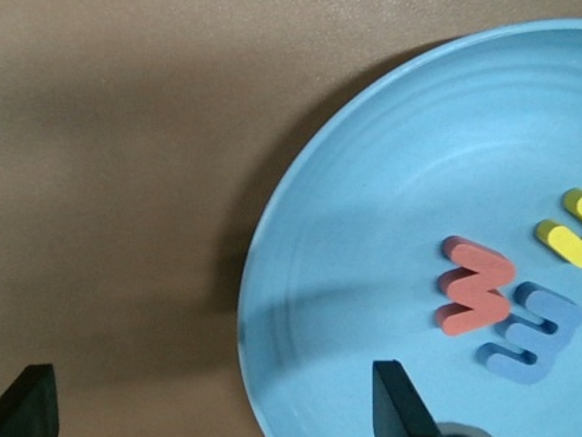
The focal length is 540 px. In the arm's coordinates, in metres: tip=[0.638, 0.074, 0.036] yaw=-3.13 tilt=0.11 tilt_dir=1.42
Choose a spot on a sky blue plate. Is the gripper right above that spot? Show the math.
Sky blue plate: at (467, 143)
Where the gripper would land: (223, 310)
Offset right in the image ≈ 0.085 m
Offset up in the image ≈ 0.064 m
Image right, in the arm's axes = (cos(yaw), sin(yaw)) = (cos(-3.13), sin(-3.13)) = (-1.000, -0.012)
Image up, in the arm's axes = (-sin(yaw), cos(yaw)) = (0.012, -1.000)
Move = offset right * image right + offset up * image up = 0.085 * (-1.000, -0.012) + 0.064 * (0.012, -1.000) = (-0.084, -0.065) m
Goal = tip + move = (0.638, 0.074) + (-0.084, -0.065) = (0.554, 0.009) m
Length of the move = sqrt((-0.084)^2 + (-0.065)^2) = 0.106 m
Lined up (within 0.02 m)? 0.106 >= 0.02, so no
